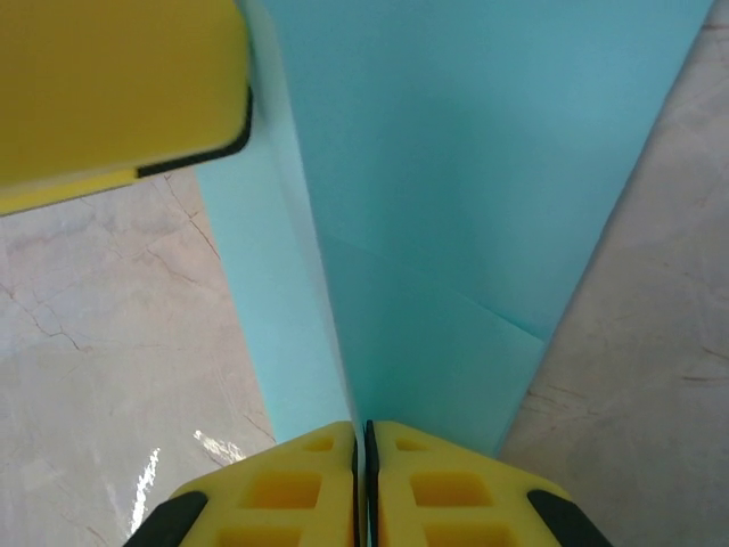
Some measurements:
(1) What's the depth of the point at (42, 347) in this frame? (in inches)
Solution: From where the picture was taken, the point at (42, 347) is about 6.7 in away.
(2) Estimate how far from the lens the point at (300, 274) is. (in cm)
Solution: From the viewpoint of this photo, the point at (300, 274) is 10.3 cm away.
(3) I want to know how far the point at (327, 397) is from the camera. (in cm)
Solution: Seen from the camera, the point at (327, 397) lies at a depth of 10.2 cm.
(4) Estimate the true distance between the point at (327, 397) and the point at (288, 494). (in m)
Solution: The distance separating the point at (327, 397) and the point at (288, 494) is roughly 0.032 m.
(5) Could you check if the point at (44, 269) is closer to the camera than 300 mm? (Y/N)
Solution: Y
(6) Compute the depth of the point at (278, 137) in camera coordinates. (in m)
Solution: The z-distance from the camera to the point at (278, 137) is 0.103 m.
